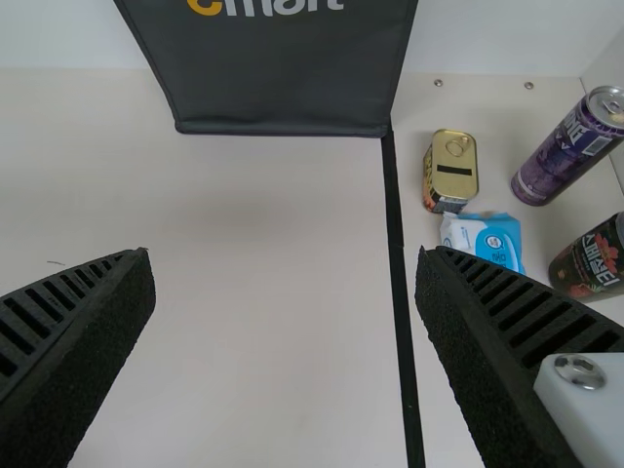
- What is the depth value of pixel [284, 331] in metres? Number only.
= 0.428
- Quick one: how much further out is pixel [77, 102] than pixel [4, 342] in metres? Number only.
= 0.490
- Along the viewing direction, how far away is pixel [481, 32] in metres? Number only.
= 0.547
